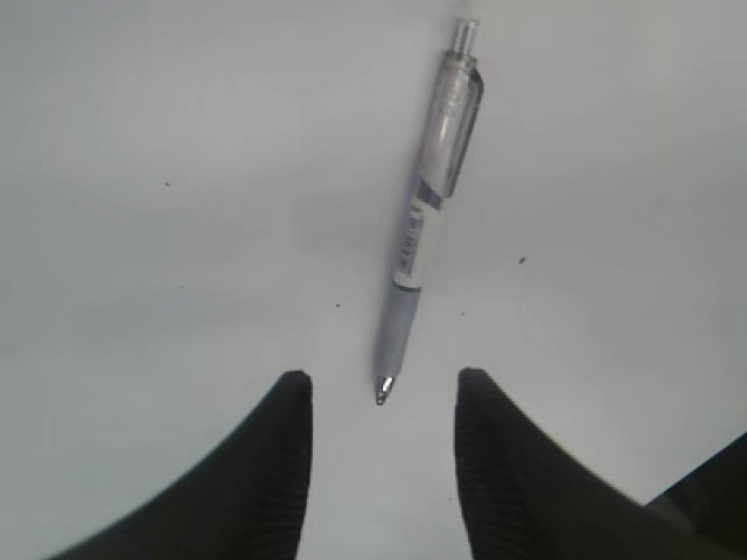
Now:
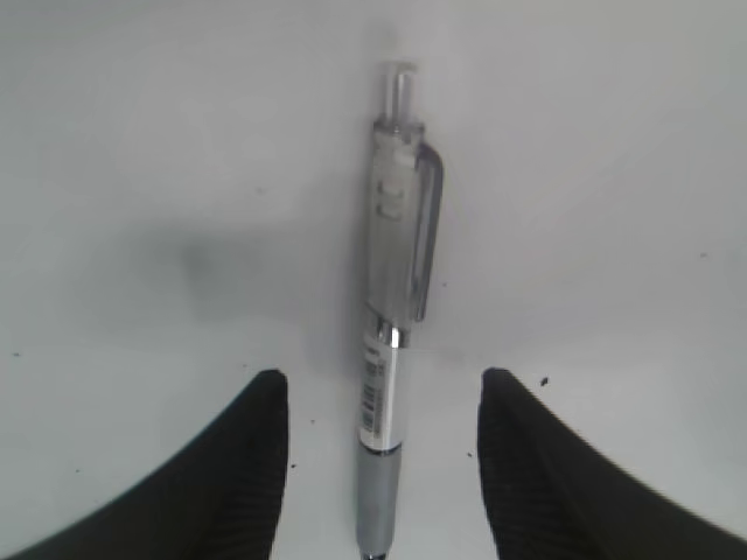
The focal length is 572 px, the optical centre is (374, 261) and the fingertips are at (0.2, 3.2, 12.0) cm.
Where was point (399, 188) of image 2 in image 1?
[457, 94]
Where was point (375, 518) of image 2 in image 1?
[393, 340]
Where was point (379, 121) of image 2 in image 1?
[449, 53]
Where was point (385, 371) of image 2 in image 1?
[423, 225]
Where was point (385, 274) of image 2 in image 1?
[434, 155]
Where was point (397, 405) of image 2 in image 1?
[426, 253]
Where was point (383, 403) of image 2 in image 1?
[417, 249]
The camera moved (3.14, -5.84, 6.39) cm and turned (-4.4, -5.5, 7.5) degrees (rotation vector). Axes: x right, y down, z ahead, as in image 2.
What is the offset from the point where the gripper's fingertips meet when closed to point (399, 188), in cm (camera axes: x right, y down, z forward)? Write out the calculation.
Same point in image 1: (457, 94)
Lens distortion: small
Corrected for the turn = (457, 94) rotated by (4.4, 5.5, -7.5) degrees = (490, 28)
Shift in y = 28 - 188 = -160 px
Pixels from centre = 28 - 261 = -233 px
Depth = (focal length * move down - pixels from centre * move ahead) / shift = (572 * (-5.84) - (-233) * 6.39) / (-160) = (-3340.48 - (-1488.87)) / (-160) = -1851.61 / (-160) = 11.6 cm
Right of the camera = (x - centre x) * depth / focal length = (399 - 374) * 11.6 / 572 = 0.5 cm
Down from the camera = (y - centre y) * depth / focal length = (188 - 261) * 11.6 / 572 = -1.5 cm
Offset = (right, down, depth) - fingertips = (0.5, -1.5, 11.6) - (0.2, 3.2, 12.0) = (0.3, -4.7, -0.4) cm
Between the fingers? no
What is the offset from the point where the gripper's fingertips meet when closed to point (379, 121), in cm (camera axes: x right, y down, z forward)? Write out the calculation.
Same point in image 1: (449, 53)
Lens distortion: small
Corrected for the turn = (449, 53) rotated by (4.4, 5.5, -7.5) degrees = (477, -14)
Shift in y = -14 - 121 = -135 px
Pixels from centre = -14 - 261 = -275 px
Depth = (focal length * move down - pixels from centre * move ahead) / shift = (572 * (-5.84) - (-275) * 6.39) / (-135) = (-3340.48 - (-1757.25)) / (-135) = -1583.23 / (-135) = 11.7 cm
Right of the camera = (x - centre x) * depth / focal length = (379 - 374) * 11.7 / 572 = 0.1 cm
Down from the camera = (y - centre y) * depth / focal length = (121 - 261) * 11.7 / 572 = -2.9 cm
Offset = (right, down, depth) - fingertips = (0.1, -2.9, 11.7) - (0.2, 3.2, 12.0) = (-0.1, -6.1, -0.3) cm
Between the fingers? no
